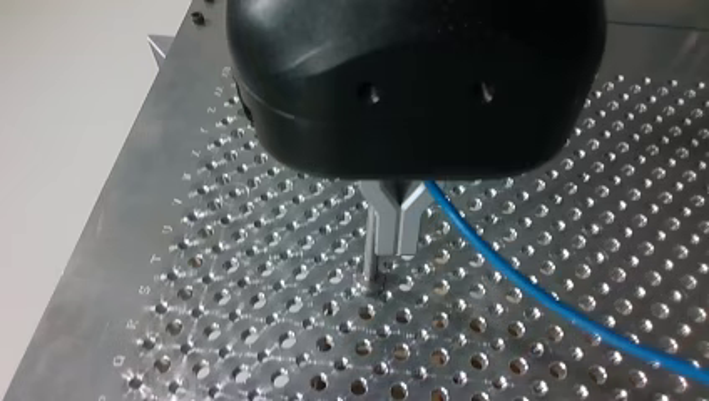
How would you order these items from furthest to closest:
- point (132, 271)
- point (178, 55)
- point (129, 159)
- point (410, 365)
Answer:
point (178, 55), point (129, 159), point (132, 271), point (410, 365)

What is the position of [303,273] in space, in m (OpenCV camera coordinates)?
(-0.033, 0.033, 0.294)

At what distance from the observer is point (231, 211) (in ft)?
1.019

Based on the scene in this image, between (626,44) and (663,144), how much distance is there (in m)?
0.105

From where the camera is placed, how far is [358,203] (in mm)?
316

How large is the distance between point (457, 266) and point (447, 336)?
43 mm

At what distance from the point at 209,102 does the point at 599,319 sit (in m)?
0.286

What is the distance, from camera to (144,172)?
0.326m

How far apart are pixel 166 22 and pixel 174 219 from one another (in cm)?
23.6

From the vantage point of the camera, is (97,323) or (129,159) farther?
(129,159)

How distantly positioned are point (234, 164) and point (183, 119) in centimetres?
5.7

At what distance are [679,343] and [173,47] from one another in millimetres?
391

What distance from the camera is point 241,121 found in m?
0.352

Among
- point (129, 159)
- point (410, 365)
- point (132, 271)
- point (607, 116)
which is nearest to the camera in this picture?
point (410, 365)

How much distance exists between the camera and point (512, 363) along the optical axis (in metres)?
0.265

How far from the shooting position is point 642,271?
0.965ft

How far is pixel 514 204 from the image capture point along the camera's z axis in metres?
0.318

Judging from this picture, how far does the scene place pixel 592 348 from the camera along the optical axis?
26.9 cm

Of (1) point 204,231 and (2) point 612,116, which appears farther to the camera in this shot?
(2) point 612,116

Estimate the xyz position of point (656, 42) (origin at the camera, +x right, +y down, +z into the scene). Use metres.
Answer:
(0.237, -0.139, 0.407)

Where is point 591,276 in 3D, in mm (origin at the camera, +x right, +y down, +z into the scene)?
(132, 34, 292)

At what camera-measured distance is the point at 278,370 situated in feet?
0.851

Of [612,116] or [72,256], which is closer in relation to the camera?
[72,256]
